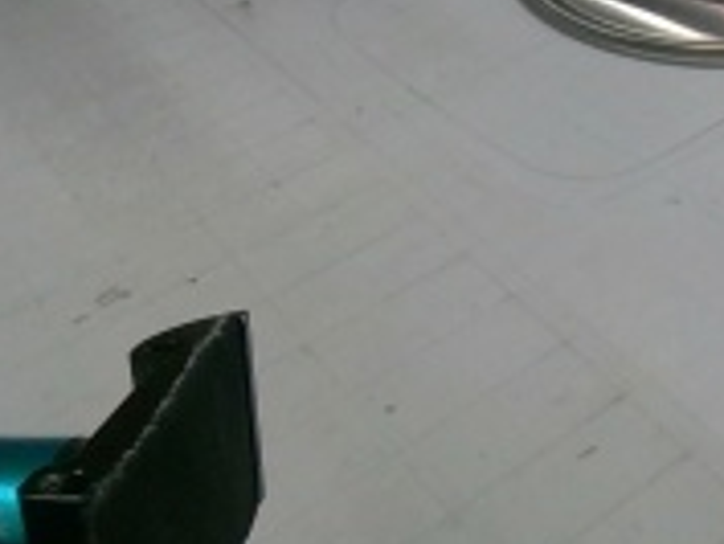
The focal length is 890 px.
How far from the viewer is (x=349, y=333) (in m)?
0.216

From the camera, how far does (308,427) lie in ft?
0.650

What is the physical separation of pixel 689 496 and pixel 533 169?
109mm

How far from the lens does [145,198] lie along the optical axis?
0.859 ft

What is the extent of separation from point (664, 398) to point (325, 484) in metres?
0.077

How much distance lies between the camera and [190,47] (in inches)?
12.55

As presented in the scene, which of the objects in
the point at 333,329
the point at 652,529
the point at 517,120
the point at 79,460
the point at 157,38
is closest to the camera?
the point at 79,460

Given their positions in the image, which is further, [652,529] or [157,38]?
[157,38]

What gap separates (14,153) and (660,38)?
0.204m

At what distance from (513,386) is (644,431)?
0.031 m

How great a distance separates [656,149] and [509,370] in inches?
3.58

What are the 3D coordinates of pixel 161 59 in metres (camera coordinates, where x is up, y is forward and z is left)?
(0.071, 0.315, 0.066)

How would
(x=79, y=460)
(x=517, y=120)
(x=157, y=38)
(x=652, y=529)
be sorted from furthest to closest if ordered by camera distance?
(x=157, y=38) → (x=517, y=120) → (x=652, y=529) → (x=79, y=460)

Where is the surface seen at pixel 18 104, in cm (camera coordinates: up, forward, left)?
(5.4, 30.7, 11.0)

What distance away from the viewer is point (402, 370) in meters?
0.207

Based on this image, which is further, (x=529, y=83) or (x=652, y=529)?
(x=529, y=83)

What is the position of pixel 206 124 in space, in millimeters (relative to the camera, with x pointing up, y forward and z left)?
(45, 284, 47)

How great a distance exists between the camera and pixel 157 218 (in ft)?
0.837

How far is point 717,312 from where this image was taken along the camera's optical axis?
20.6 centimetres

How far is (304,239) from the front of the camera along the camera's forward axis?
24.1cm

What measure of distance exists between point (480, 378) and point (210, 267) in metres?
0.079

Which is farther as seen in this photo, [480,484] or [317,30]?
[317,30]

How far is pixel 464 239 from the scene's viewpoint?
23.5cm
